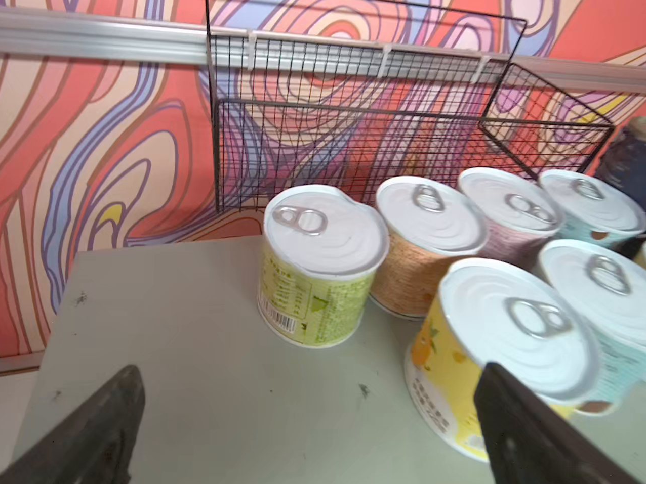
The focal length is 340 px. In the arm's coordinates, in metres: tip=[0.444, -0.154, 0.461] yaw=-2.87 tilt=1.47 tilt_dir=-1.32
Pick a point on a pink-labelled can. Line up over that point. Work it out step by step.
Pink-labelled can: pixel (524, 216)
Going straight down, the gripper lands: below the picture
Error right in the picture ~ 0.162 m
Error up in the picture ~ 0.142 m
Picture right, in the arm's axes = (cos(yaw), sin(yaw)) = (cos(-2.87), sin(-2.87)) = (-0.963, -0.268)
Picture up, in the arm's axes = (-sin(yaw), cos(yaw)) = (0.268, -0.963)
Move = error right * picture right + error up * picture up = 0.162 * (-0.963, -0.268) + 0.142 * (0.268, -0.963) = (-0.118, -0.180) m
New position = tip + move = (0.444, -0.154) + (-0.118, -0.180) = (0.326, -0.334) m
Distance to move = sqrt((-0.118)**2 + (-0.180)**2) = 0.215 m
Lined up before the move (within 0.02 m)? 0.215 >= 0.02, so no
